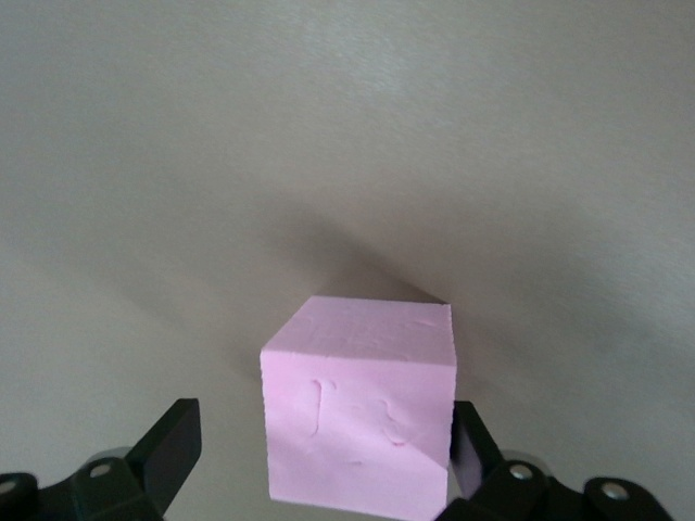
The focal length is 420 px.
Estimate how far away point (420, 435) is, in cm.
13.8
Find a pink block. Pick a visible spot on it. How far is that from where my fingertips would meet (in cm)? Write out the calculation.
Where the fingertips would meet: at (324, 424), depth: about 16.4 cm
Pink block: at (361, 371), depth: about 13.6 cm
Ahead = object depth - fingertip depth = 13.6 - 16.4 = -2.8 cm
Right of the fingertips: about 1.4 cm
Down from the fingertips: about -2.8 cm
Total distance = sqrt(ahead^2 + right^2 + down^2) = sqrt((-2.8)^2 + 1.4^2 + (-2.8)^2) = 4.2 cm
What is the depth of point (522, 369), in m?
0.185
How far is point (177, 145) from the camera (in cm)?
19.0
